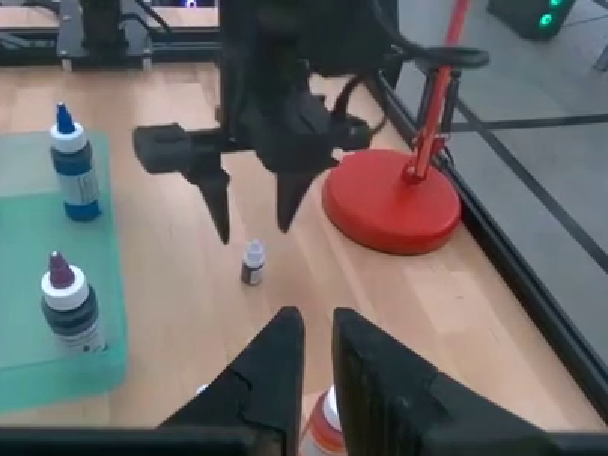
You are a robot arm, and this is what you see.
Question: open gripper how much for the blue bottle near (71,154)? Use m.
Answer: 0.030

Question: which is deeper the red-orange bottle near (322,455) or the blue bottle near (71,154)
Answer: blue bottle

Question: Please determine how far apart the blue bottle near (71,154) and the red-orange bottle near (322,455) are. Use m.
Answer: 0.314

